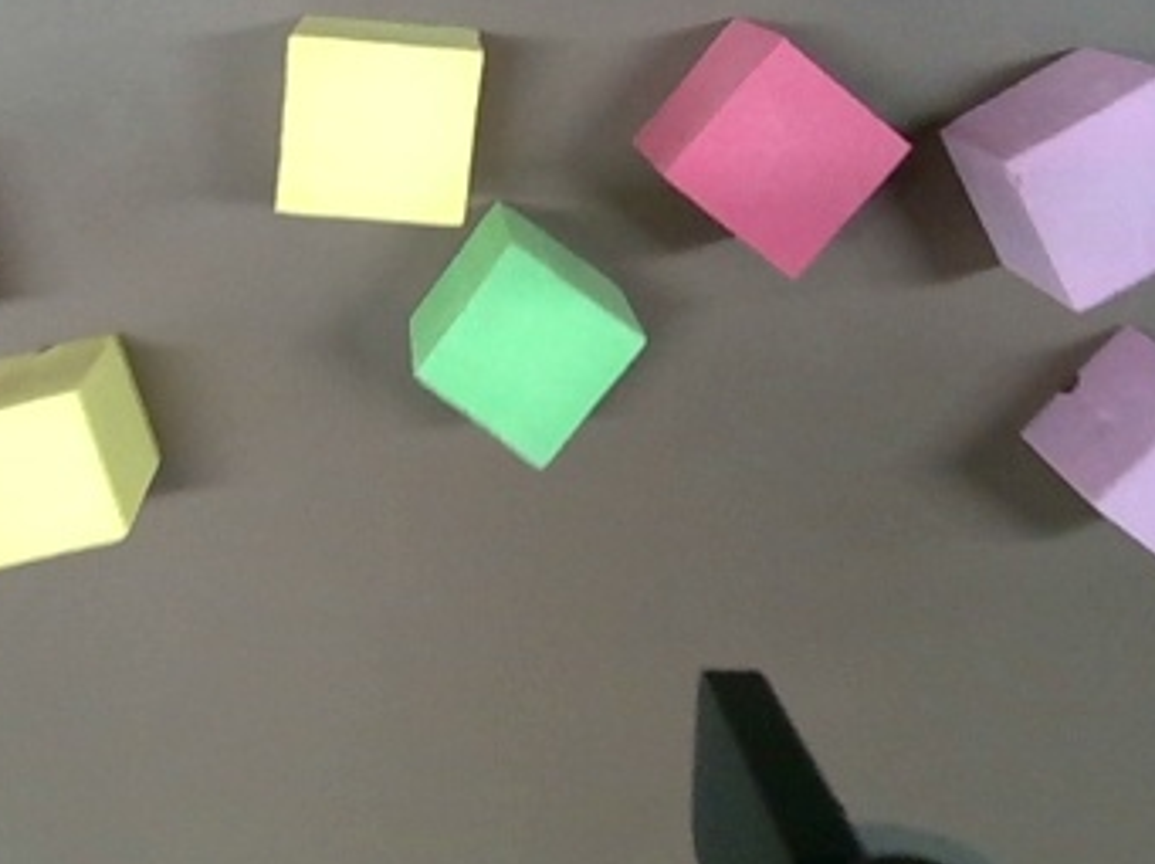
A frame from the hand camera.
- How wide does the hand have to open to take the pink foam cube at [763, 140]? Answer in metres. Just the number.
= 0.079
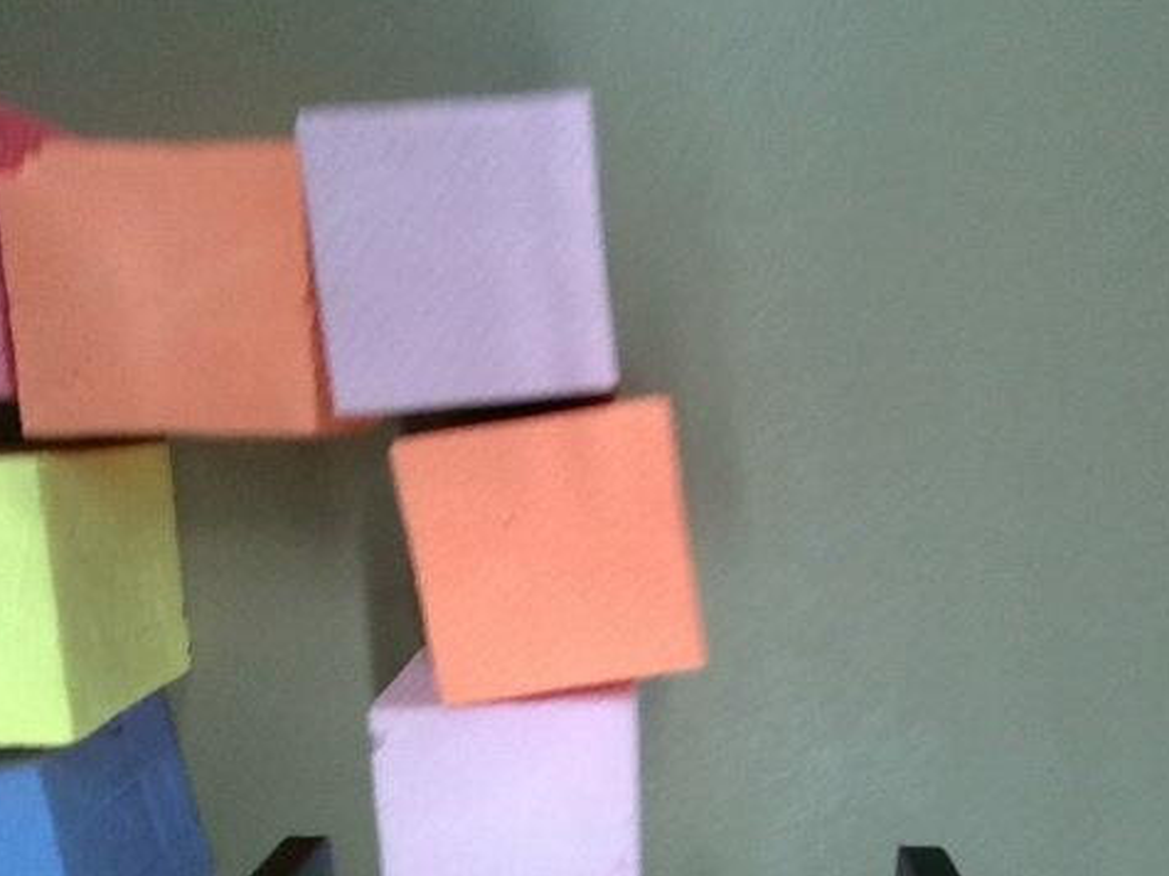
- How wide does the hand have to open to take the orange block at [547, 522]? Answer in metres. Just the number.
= 0.057
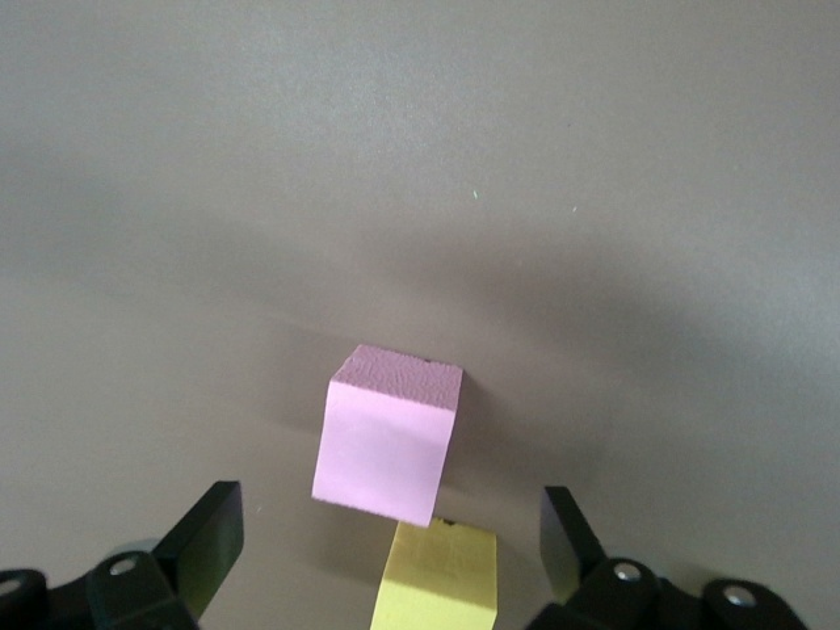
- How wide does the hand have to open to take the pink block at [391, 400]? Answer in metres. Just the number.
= 0.059
